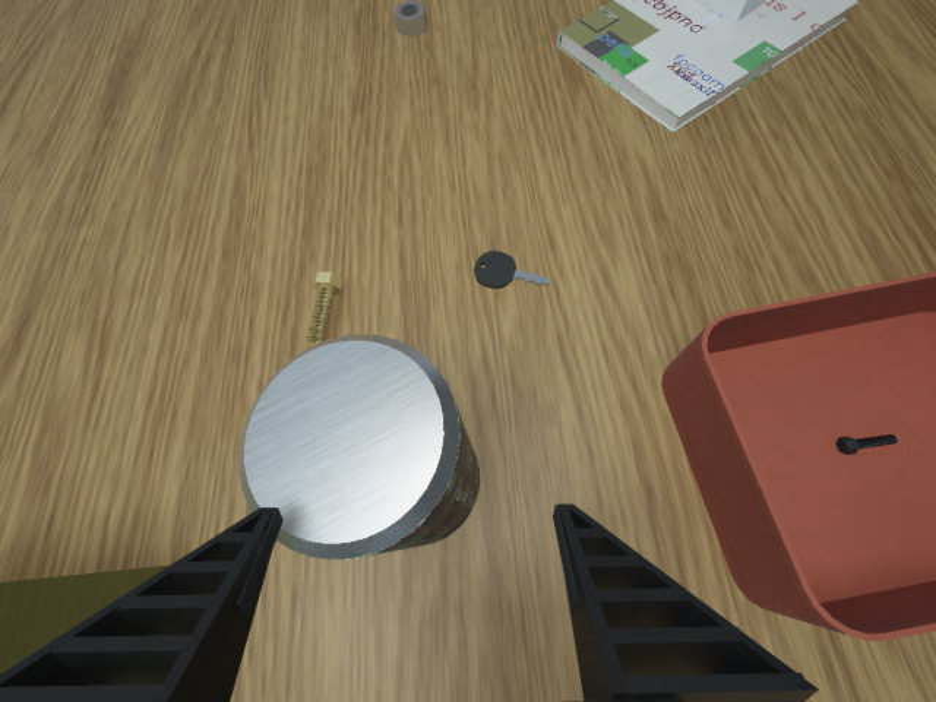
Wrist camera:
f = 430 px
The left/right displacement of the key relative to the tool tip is 1.5 in right.
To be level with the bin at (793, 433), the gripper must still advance 3.6 in.
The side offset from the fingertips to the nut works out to 1.2 in left.
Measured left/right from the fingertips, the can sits 0.7 in left.
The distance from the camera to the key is 11.0 in.
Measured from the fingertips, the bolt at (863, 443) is 9.3 in away.
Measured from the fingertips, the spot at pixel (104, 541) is 9.2 in away.
